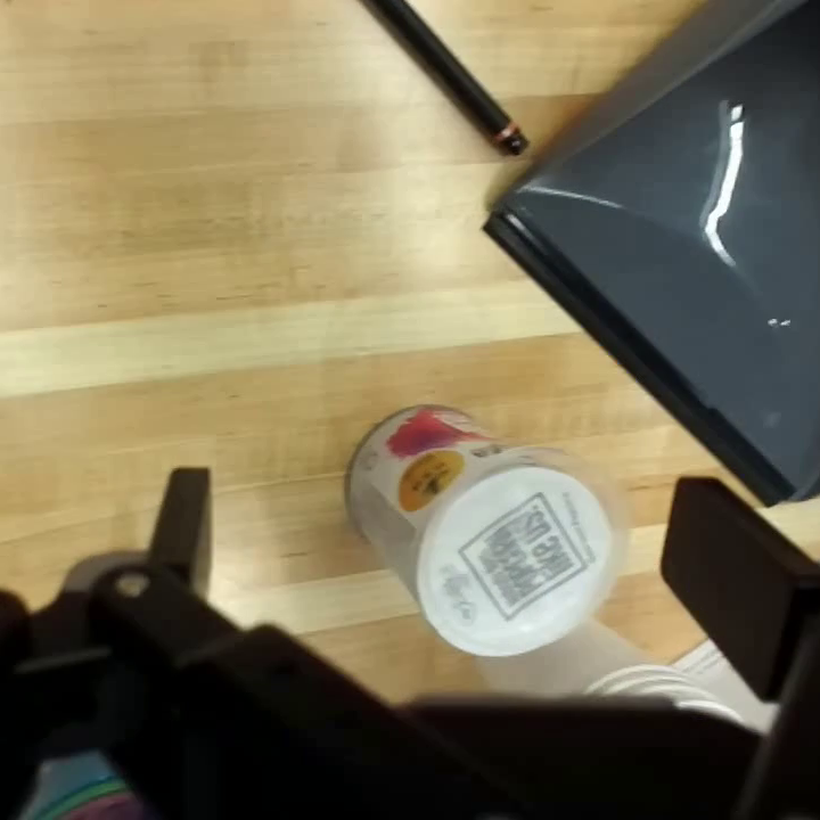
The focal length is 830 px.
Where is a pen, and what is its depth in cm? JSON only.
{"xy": [412, 35], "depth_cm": 32.7}
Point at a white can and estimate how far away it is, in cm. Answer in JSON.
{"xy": [484, 514], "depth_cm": 29.6}
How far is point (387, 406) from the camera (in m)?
0.375
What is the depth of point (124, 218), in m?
0.330
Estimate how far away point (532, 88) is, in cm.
35.2
